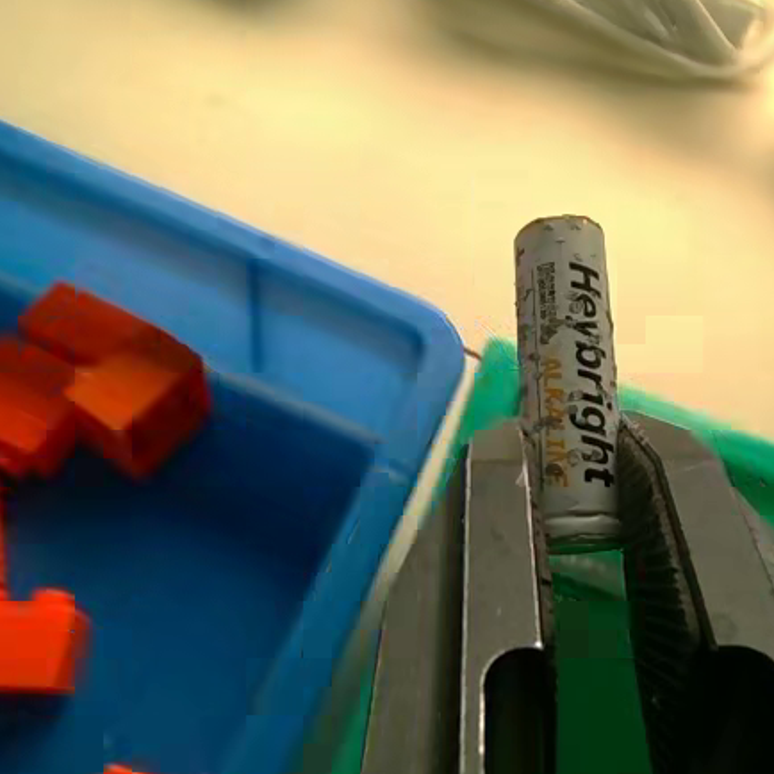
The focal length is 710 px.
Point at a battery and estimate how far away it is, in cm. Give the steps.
Location: (568, 366)
Endpoints: (523, 386), (614, 382)
Span in pixels = sqrt((614 - 523)^2 + (386 - 382)^2) = 91 px
Real span: about 1.3 cm
Distance from the camera = focal length * real span / span in pixels = 710 * 1.3 / 91 = 10.1 cm
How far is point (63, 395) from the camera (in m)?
0.191
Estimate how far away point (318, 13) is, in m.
0.317
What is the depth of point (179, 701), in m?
0.173
